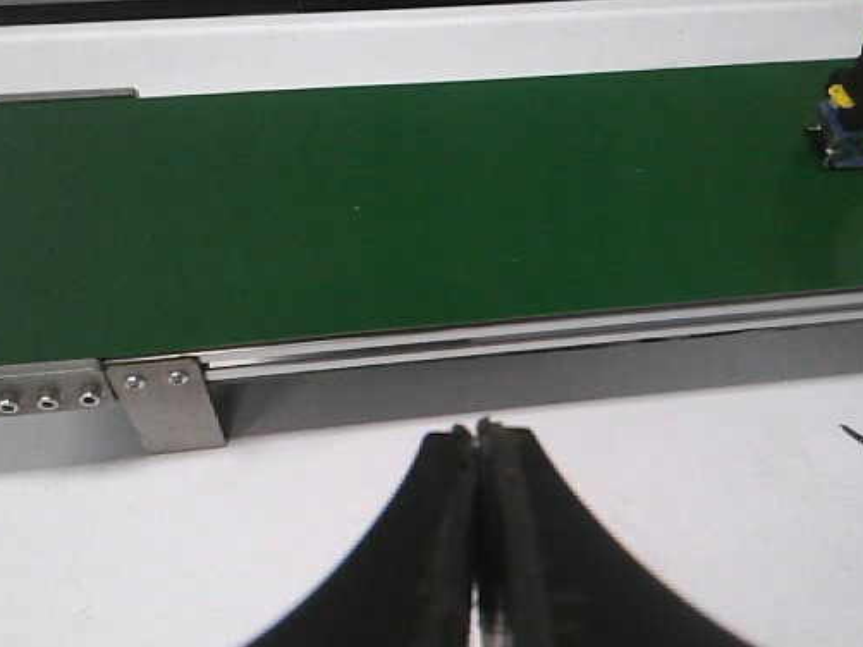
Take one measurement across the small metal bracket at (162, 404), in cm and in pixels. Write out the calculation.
Physical size ≈ 3.6 cm
Edges: (127, 417), (207, 390)
Apparent size = √((207 − 127)² + (417 − 390)²) = 84 px
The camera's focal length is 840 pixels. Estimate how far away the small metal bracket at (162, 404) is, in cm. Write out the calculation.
Distance = focal length × physical size ÷ apparent size = 840 × 3.6 ÷ 84 = 36.0 cm
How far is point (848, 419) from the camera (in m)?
0.40
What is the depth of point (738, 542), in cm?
36.2
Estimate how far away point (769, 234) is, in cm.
37.2
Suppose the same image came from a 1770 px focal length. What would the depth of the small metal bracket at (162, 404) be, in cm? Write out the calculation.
Distance = focal length × physical size ÷ apparent size = 1770 × 3.6 ÷ 84 = 75.9 cm
